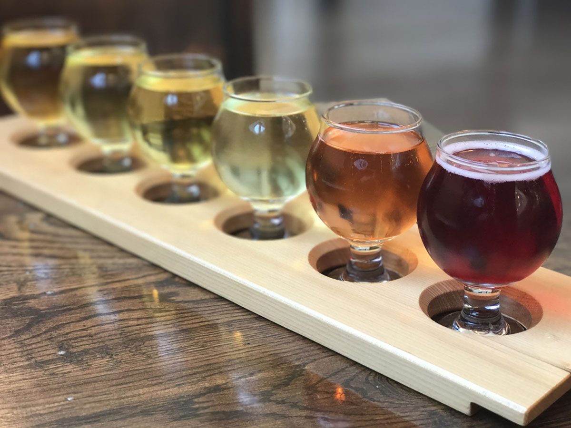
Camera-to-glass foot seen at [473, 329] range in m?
0.564
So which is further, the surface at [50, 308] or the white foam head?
surface at [50, 308]
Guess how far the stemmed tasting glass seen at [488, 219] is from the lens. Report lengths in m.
0.529
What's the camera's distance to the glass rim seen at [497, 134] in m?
0.566
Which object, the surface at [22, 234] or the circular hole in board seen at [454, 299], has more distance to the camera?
surface at [22, 234]
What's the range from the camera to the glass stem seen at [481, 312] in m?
0.566
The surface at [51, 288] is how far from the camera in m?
0.634
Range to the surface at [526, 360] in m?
0.523
